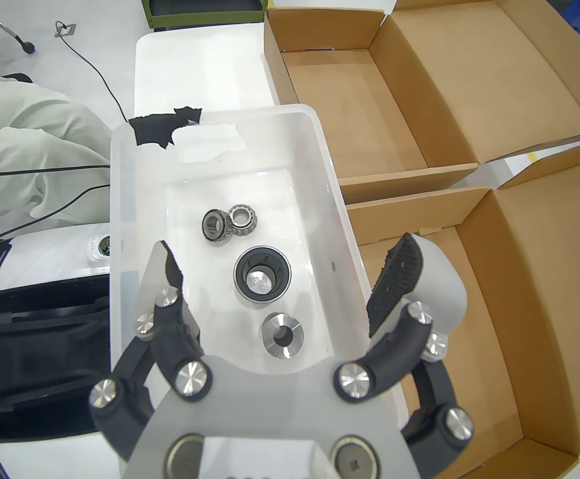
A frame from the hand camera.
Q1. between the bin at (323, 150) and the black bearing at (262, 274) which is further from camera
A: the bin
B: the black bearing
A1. B

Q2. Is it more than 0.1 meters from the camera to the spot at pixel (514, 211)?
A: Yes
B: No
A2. A

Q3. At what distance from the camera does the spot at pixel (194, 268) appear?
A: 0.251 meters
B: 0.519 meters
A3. A

